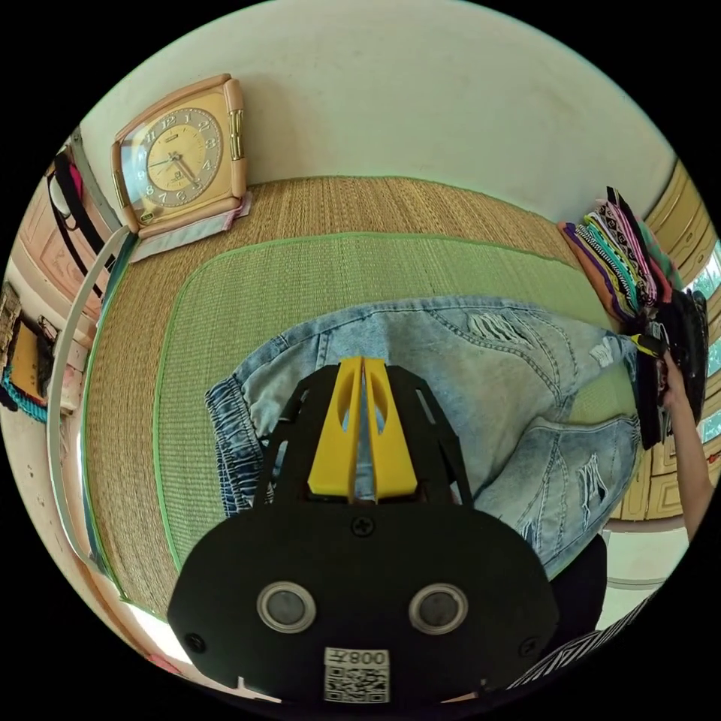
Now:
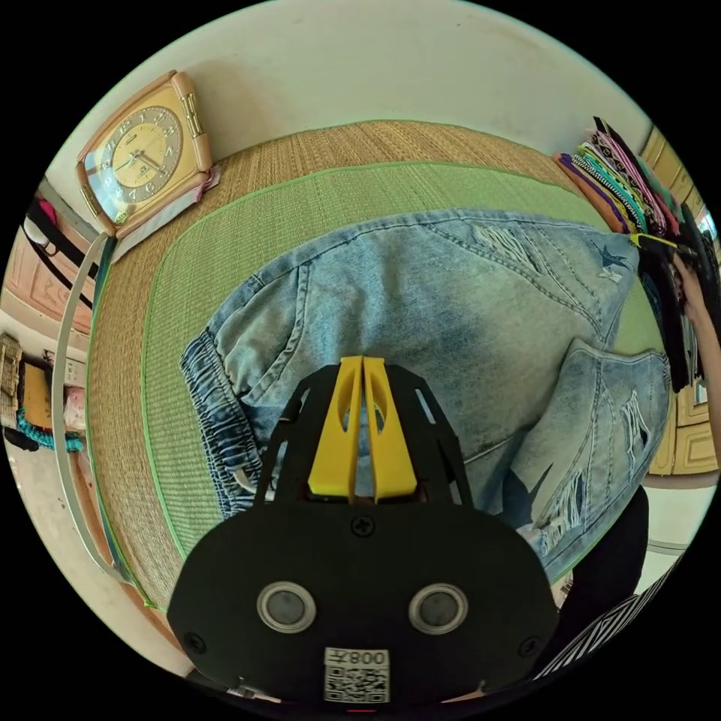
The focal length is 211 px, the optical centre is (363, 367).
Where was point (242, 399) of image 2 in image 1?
[263, 441]
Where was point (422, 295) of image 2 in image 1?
hidden
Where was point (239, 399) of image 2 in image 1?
[260, 441]
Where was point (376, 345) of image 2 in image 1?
hidden
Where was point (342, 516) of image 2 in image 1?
on the gripper
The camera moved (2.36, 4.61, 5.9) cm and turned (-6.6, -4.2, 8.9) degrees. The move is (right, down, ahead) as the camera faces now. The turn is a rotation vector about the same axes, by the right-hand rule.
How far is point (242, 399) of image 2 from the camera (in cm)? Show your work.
In image 1: (263, 441)
Lens distortion: too large to triangulate
Estimated depth ≈ 17.0 cm
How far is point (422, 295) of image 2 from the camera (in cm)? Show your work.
In image 1: hidden, so can't triangulate
Estimated depth ≈ 20.0 cm
